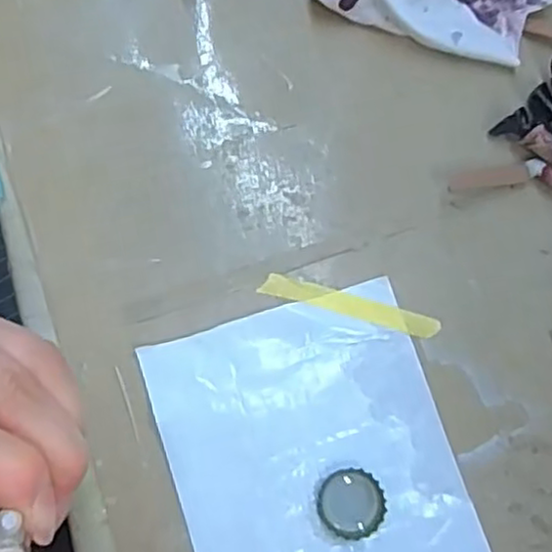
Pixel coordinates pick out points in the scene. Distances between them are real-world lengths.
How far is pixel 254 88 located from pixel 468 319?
0.497 feet

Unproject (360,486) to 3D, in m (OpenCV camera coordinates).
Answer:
(0.036, 0.090, 0.308)

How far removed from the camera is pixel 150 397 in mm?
310

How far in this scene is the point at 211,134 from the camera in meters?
0.33

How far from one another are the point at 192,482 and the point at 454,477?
0.12 meters

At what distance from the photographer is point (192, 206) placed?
0.33 m

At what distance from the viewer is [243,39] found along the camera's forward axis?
13.41 inches

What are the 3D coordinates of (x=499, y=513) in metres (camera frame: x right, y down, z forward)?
(0.097, 0.102, 0.312)

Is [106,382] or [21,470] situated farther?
[106,382]

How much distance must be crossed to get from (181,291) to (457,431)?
0.14 meters

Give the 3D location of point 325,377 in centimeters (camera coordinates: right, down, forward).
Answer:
(2.2, 4.5, 31.6)

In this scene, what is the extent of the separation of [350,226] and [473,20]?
0.410 feet

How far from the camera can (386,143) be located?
334 mm

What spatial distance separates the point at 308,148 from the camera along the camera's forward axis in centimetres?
33.2

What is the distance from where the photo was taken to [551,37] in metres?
0.34

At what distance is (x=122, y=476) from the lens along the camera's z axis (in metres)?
0.31

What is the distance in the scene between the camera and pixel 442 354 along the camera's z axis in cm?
32.2

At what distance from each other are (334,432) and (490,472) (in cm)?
7.1

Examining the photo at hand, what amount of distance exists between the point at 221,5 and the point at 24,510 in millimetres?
259
